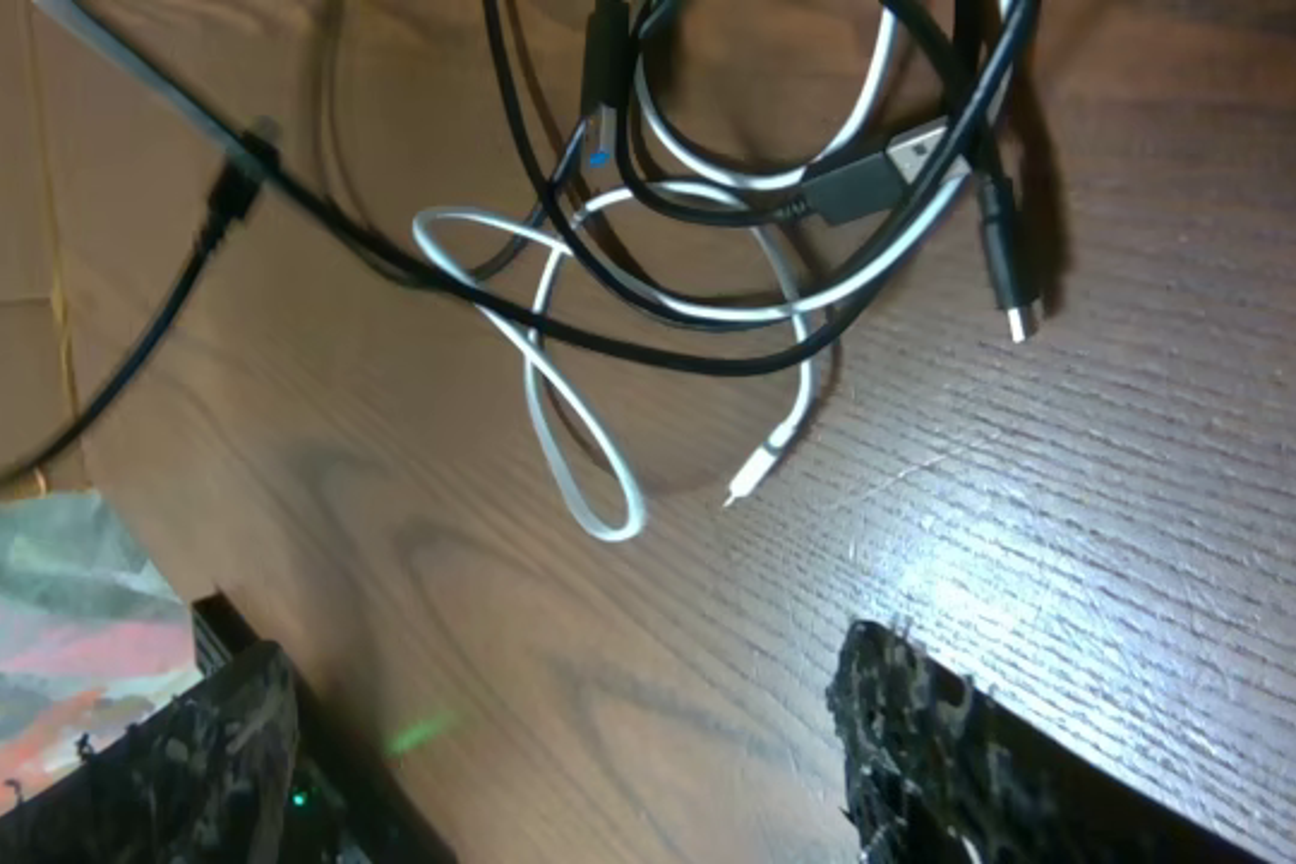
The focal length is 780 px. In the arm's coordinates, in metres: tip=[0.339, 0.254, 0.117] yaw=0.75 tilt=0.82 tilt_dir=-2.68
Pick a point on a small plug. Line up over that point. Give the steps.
Small plug: at (997, 195)
Spot straight below the gripper: (938, 498)
Error right in the image ≈ 0.008 m
Error up in the image ≈ 0.067 m
Image right, in the arm's axes = (cos(yaw), sin(yaw)) = (cos(0.75), sin(0.75)) = (0.732, 0.682)
Image up, in the arm's axes = (-sin(yaw), cos(yaw)) = (-0.682, 0.732)
Move = error right * image right + error up * image up = 0.008 * (0.732, 0.682) + 0.067 * (-0.682, 0.732) = (-0.040, 0.055) m
Goal = tip + move = (0.339, 0.254) + (-0.040, 0.055) = (0.299, 0.309) m
Length of the move = sqrt((-0.040)^2 + 0.055^2) = 0.068 m
Already lined up (within 0.02 m)? 0.068 >= 0.02, so no
